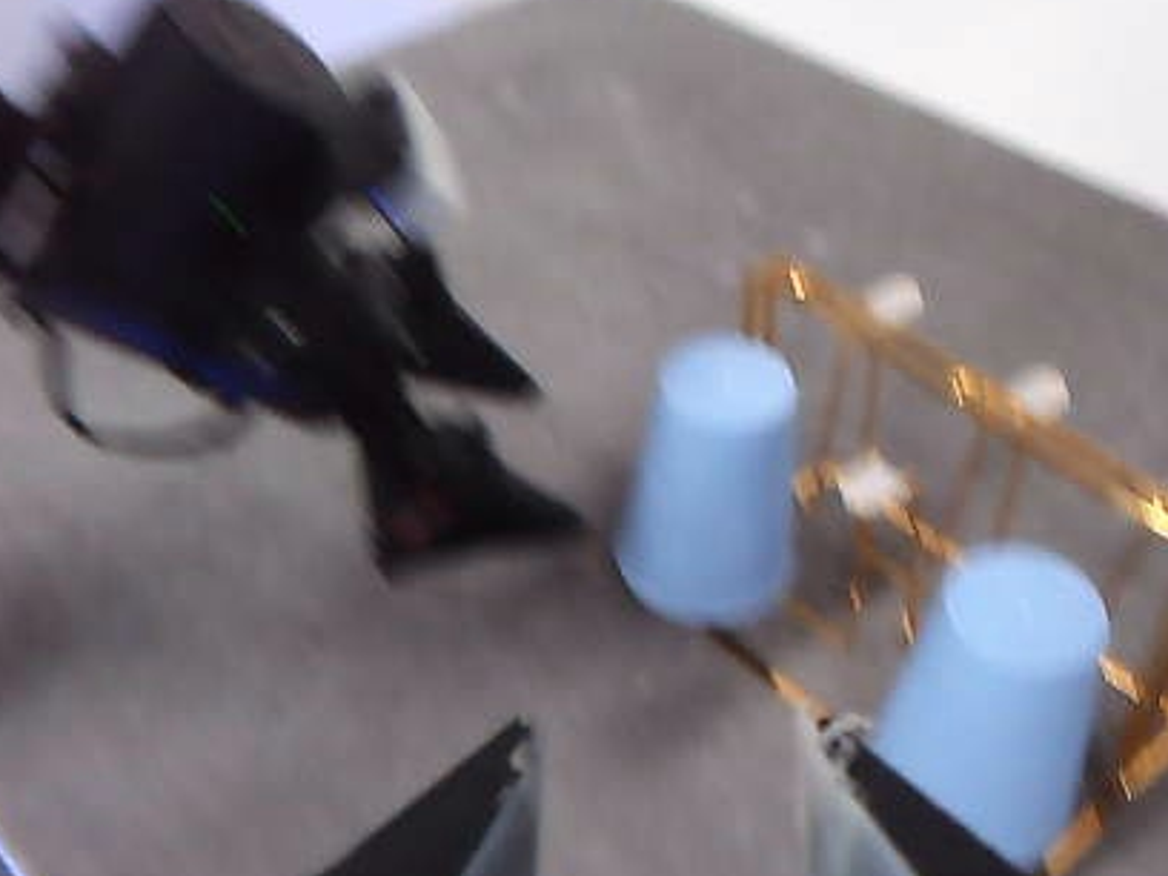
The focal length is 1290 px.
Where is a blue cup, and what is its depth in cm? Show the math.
Location: (708, 522)
Opposite edges: (704, 625), (709, 336)
Size in pixels = √((709 − 704)² + (625 − 336)²) = 289 px
True size ≈ 12.9 cm
Distance from the camera = focal length × true size / size in pixels = 1290 × 12.9 / 289 = 57.6 cm
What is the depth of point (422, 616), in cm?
61.9
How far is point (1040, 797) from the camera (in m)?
0.469
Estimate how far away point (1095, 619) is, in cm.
44.0
